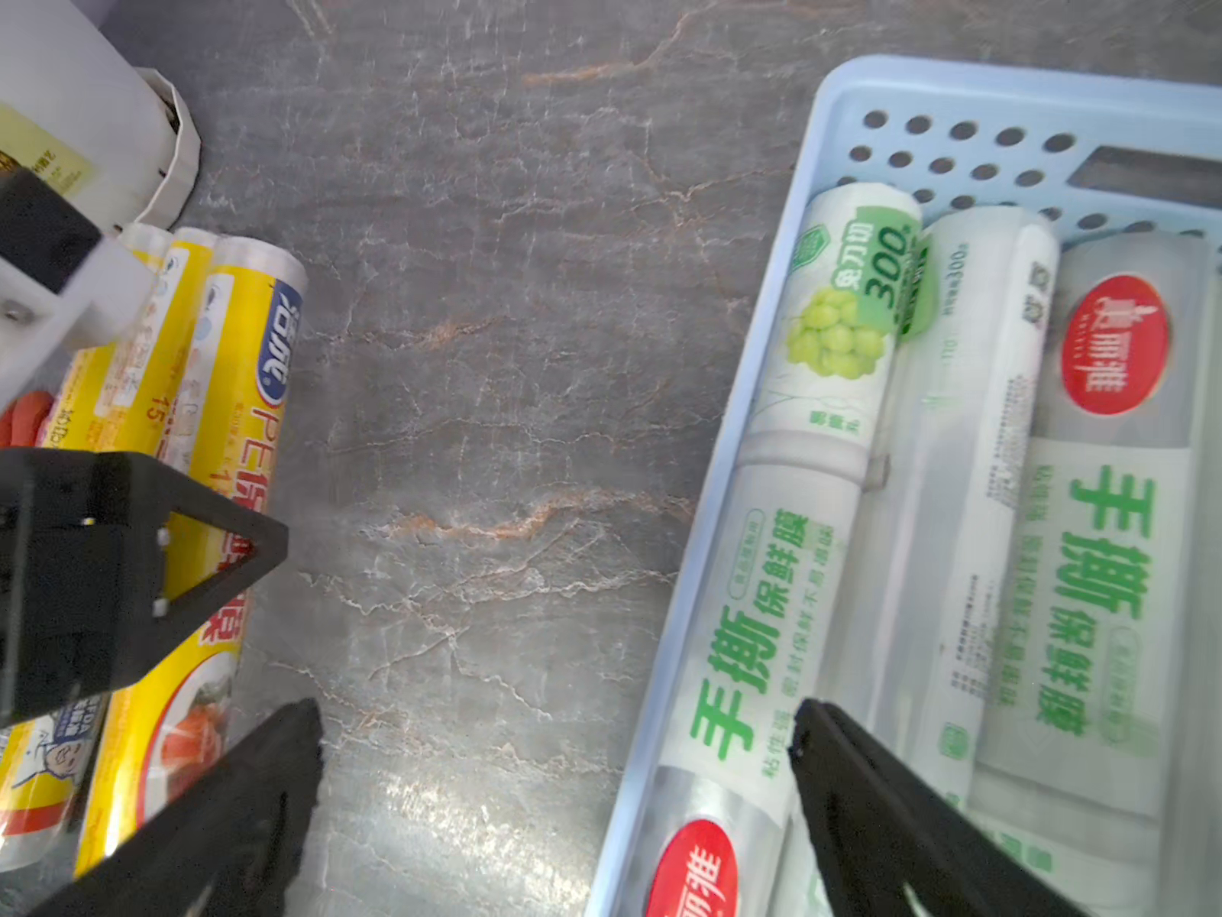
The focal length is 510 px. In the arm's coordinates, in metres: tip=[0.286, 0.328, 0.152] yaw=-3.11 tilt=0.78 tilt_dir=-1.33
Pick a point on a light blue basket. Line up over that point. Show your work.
Light blue basket: at (968, 135)
Going straight down, the gripper lands at: (614, 670)
Gap right in the image ~ 0.141 m
Gap up in the image ~ 0.180 m
Image right, in the arm's axes = (cos(yaw), sin(yaw)) = (cos(-3.11), sin(-3.11)) = (-1.000, -0.032)
Image up, in the arm's axes = (-sin(yaw), cos(yaw)) = (0.032, -1.000)
Move = gap right * image right + gap up * image up = 0.141 * (-1.000, -0.032) + 0.180 * (0.032, -1.000) = (-0.135, -0.185) m
New position = tip + move = (0.286, 0.328) + (-0.135, -0.185) = (0.151, 0.143) m
Distance to move = sqrt((-0.135)**2 + (-0.185)**2) = 0.229 m
Already lined up (within 0.02 m)? 0.229 >= 0.02, so no
